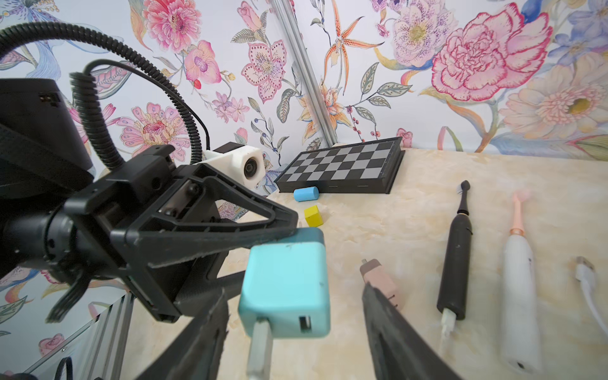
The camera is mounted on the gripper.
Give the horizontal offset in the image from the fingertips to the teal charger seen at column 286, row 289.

Left: 5 millimeters.

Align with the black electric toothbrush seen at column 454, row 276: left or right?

Right.

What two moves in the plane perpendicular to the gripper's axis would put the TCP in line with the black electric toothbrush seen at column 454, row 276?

Right: 176 millimeters and down: 107 millimeters.

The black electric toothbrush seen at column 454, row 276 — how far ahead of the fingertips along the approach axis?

109 millimeters.

